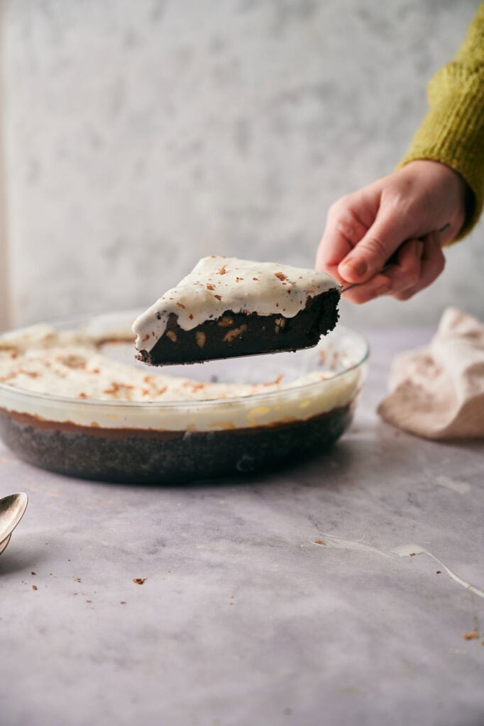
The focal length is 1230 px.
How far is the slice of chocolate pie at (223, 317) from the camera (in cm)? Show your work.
Edges: (135, 321), (339, 296)
Physical size ≈ 9.9 cm
Size in the image = √((339 - 135)² + (321 - 296)²) = 206 px
Distance from the camera = focal length × physical size / size in the image = 1230 × 9.9 / 206 = 59.1 cm
